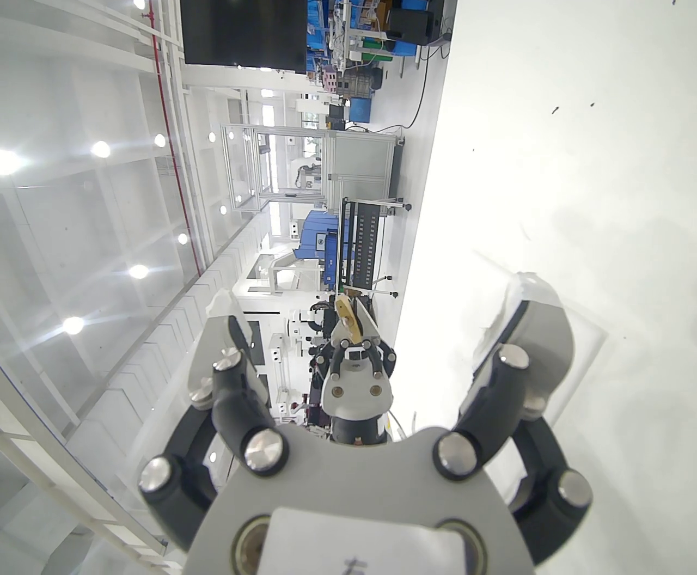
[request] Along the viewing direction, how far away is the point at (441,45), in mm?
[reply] about 1964 mm
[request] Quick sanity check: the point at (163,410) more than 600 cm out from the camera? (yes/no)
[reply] no
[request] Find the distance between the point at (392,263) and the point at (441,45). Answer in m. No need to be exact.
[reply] about 2.18 m
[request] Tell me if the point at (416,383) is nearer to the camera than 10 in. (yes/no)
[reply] no
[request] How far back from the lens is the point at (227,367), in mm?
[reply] about 82 mm
